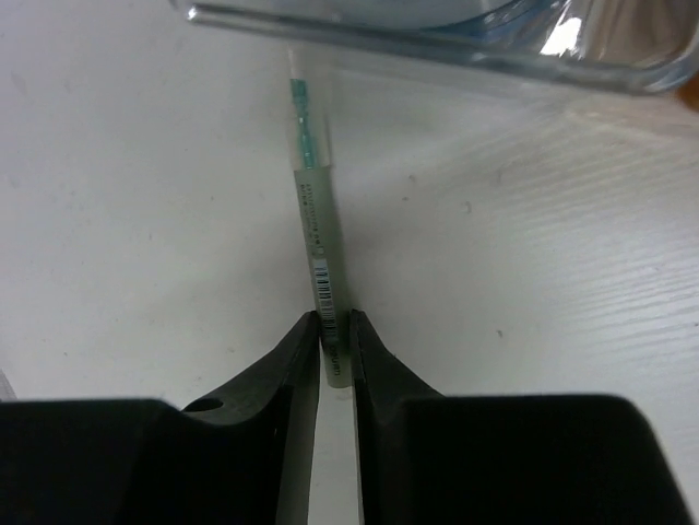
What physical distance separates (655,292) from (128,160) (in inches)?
7.11

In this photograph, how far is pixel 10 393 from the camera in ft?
0.665

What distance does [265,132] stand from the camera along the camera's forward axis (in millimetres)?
141

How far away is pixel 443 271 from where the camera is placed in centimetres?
14.2

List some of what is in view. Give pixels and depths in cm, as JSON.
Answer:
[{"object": "slim grey stick", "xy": [314, 220], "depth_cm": 14.0}, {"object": "containers", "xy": [437, 45], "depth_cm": 12.3}]

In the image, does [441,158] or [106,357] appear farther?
[106,357]

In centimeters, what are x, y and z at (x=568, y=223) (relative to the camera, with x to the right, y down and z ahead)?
(6.5, -1.3, 13.0)

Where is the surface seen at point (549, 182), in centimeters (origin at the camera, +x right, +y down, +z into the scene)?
(5.9, -2.5, 12.7)

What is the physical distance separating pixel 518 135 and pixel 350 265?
6.6cm

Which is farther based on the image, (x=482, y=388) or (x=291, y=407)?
(x=482, y=388)

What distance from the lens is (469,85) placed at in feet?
0.407

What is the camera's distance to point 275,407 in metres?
0.072

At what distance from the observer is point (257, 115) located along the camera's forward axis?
0.140 meters

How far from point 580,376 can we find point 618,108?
8.4cm

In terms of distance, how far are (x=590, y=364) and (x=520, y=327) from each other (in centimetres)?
2.6

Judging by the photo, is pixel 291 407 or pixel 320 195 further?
pixel 320 195

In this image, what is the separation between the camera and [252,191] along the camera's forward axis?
14.8 centimetres

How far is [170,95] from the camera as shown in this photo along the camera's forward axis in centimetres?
14.4
